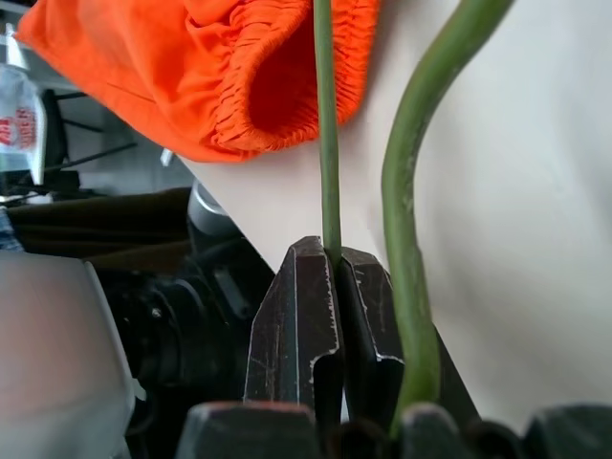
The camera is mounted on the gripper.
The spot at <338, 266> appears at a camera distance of 3.1 inches.
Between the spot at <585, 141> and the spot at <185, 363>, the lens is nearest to the spot at <585, 141>.
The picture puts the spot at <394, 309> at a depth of 2.5 inches.
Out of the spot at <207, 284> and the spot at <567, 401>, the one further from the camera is the spot at <207, 284>.
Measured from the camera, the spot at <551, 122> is 4.2 inches away.
